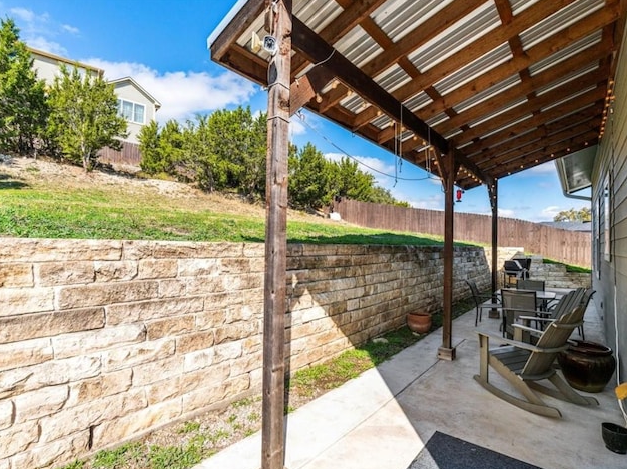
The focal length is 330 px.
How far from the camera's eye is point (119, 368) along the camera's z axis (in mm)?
2232

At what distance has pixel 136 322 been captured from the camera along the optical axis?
232 cm

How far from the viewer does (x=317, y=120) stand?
12.7ft

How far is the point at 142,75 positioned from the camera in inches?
720

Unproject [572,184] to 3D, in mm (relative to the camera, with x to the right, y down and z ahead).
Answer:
(8204, -1585, 10268)

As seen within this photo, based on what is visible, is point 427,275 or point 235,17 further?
point 427,275

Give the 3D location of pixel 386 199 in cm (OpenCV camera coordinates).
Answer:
(647, -311, 2893)

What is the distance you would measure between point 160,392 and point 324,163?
14.4 meters

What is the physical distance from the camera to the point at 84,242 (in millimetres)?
2119

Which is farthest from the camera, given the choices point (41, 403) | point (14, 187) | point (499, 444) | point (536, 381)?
point (14, 187)

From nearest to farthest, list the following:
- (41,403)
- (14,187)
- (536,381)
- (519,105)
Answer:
(41,403)
(536,381)
(519,105)
(14,187)

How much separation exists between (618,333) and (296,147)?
12.6 meters

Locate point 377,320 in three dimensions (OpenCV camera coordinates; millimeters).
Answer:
(983, 1328, 5015)

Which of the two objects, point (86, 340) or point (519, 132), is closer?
point (86, 340)

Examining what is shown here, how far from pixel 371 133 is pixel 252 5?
2.61 meters

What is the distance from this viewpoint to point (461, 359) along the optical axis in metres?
4.22

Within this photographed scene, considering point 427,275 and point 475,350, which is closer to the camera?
point 475,350

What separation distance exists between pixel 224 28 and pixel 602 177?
20.8 feet

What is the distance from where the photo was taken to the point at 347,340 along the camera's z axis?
14.3ft

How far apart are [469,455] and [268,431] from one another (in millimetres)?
1473

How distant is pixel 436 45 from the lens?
2902mm

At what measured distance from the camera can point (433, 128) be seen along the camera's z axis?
4.39 m

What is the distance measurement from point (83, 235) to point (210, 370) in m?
1.46
